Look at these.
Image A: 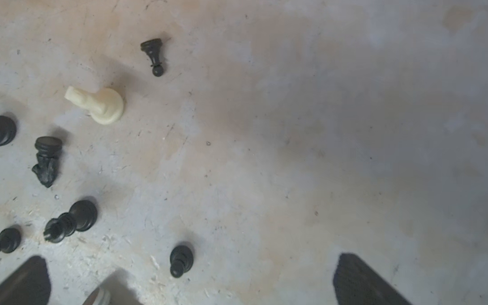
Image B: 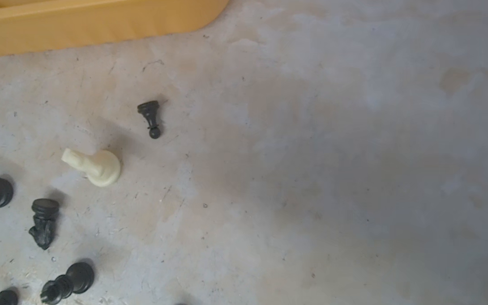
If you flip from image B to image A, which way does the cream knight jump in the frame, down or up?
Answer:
up
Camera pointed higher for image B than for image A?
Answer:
yes
